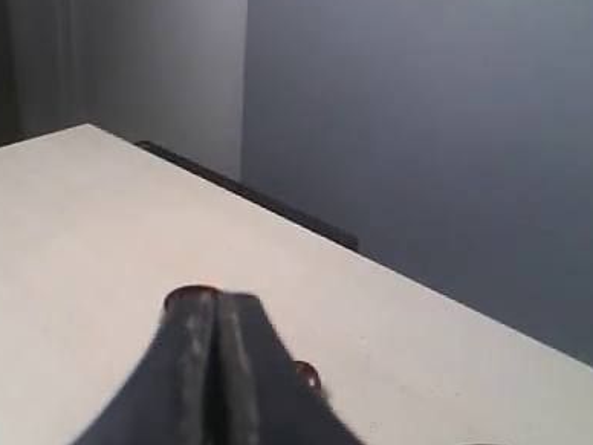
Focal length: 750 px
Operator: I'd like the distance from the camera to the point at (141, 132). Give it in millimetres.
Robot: The range from the camera to the point at (141, 132) is 1736 millimetres.
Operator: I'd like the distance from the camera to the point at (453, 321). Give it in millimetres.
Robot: The range from the camera to the point at (453, 321) is 831 millimetres.
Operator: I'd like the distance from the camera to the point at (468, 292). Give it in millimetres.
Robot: The range from the camera to the point at (468, 292) is 1222 millimetres.
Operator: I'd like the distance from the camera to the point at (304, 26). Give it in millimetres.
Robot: The range from the camera to the point at (304, 26) is 1262 millimetres.
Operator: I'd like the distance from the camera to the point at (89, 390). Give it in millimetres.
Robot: The range from the camera to the point at (89, 390) is 672 millimetres.
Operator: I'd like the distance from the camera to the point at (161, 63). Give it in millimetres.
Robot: The range from the camera to the point at (161, 63) is 1601 millimetres.
